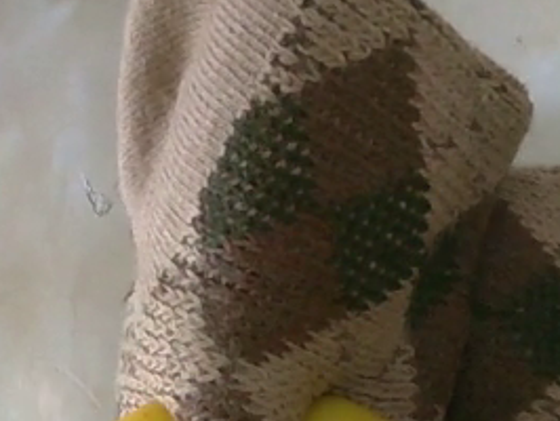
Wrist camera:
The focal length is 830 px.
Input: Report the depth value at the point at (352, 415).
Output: 3.4 inches
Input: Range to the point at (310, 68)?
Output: 3.3 inches
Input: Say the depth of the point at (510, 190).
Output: 4.9 inches
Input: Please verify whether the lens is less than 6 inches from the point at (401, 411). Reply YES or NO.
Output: YES
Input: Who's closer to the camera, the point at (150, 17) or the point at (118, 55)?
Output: the point at (150, 17)
